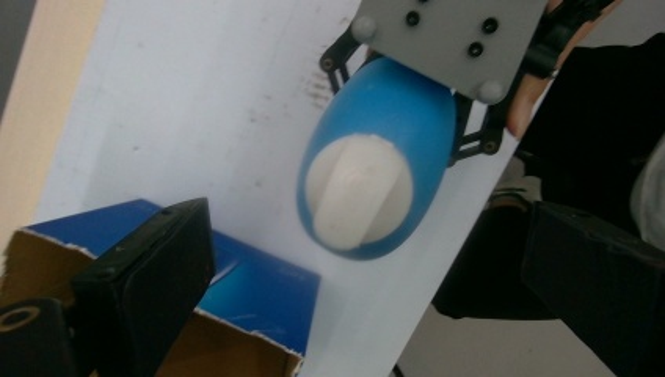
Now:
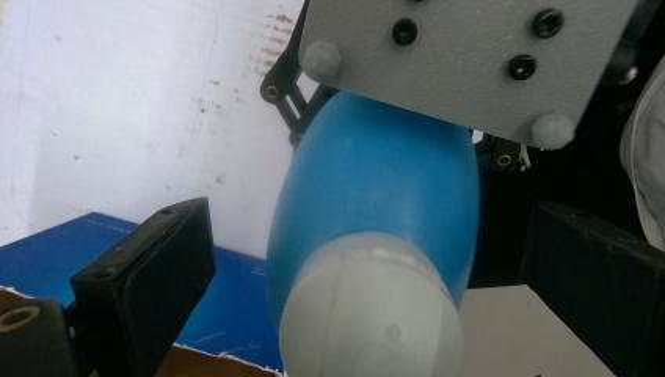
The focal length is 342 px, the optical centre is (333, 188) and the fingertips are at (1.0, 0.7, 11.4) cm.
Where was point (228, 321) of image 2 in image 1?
[258, 306]
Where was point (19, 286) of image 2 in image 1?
[88, 247]
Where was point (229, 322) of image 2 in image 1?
[259, 308]
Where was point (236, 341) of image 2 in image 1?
[265, 324]
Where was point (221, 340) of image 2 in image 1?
[253, 320]
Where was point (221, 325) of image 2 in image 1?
[253, 309]
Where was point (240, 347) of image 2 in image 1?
[269, 329]
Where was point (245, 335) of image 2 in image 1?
[273, 320]
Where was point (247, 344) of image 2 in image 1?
[275, 327]
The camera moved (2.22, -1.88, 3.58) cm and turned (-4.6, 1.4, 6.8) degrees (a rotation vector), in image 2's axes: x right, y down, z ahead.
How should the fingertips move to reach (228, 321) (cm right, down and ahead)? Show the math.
Match in image 1: (258, 306)
Lens distortion: small
Without the rotation = (258, 306) rotated by (4.6, -1.4, -6.8) degrees = (264, 285)
Disparity in x = 264 - 228 = 36 px
Pixels from centre = 264 - 333 = -69 px
Depth = (focal length · move right - pixels from centre · move ahead) / disparity = (342 · 2.22 - (-69) · 3.58) / 36 = (759.24 - (-247.02)) / 36 = 1006.26 / 36 = 28.0 cm
Right of the camera = (x - centre x) · depth / focal length = (228 - 333) · 28.0 / 342 = -8.6 cm
Down from the camera = (y - centre y) · depth / focal length = (321 - 188) · 28.0 / 342 = 10.9 cm
From the fingertips = (right, down, depth) - fingertips = (-8.6, 10.9, 28.0) - (1.0, 0.7, 11.4) = (-9.6, 10.2, 16.6) cm
Between the fingers? no
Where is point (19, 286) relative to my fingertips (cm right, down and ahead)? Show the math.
Match in image 1: (88, 247)
Lens distortion: small
Without the rotation = (88, 247) rotated by (4.6, -1.4, -6.8) degrees = (86, 249)
Disparity in x = 86 - 19 = 67 px
Pixels from centre = 86 - 333 = -247 px
Depth = (focal length · move right - pixels from centre · move ahead) / disparity = (342 · 2.22 - (-247) · 3.58) / 67 = (759.24 - (-884.26)) / 67 = 1643.5 / 67 = 24.5 cm
Right of the camera ≈ -22.7 cm
Down from the camera ≈ 7.1 cm
From the fingertips = (right, down, depth) - fingertips = (-22.7, 7.1, 24.5) - (1.0, 0.7, 11.4) = (-23.7, 6.4, 13.1) cm
Between the fingers? no
